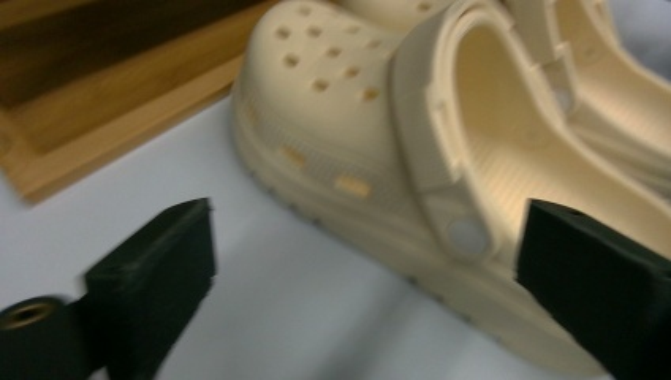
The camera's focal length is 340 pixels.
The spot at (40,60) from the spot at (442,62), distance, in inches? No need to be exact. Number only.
11

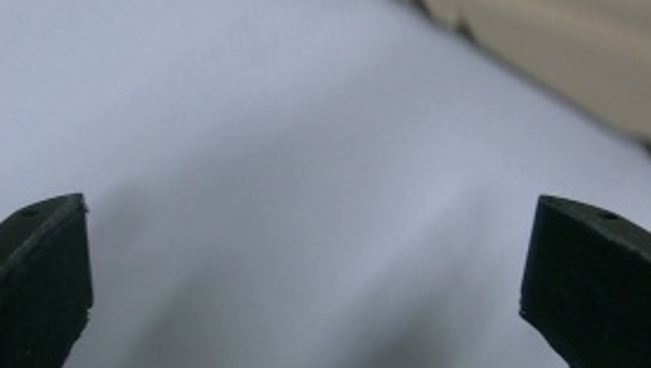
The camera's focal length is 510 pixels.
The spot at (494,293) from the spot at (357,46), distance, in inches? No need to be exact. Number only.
3

